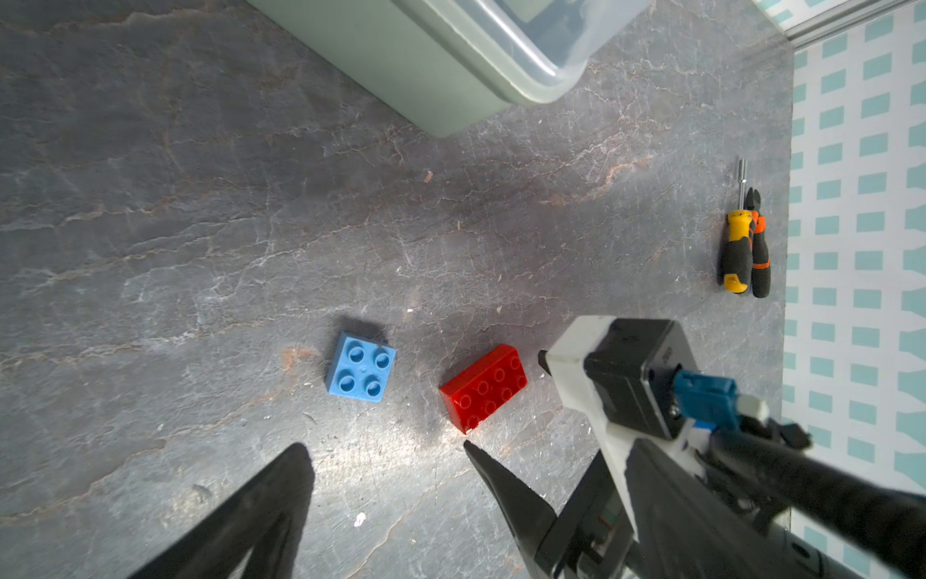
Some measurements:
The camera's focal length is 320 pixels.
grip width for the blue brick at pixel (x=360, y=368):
0.034 metres.
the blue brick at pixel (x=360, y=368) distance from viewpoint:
0.193 metres.
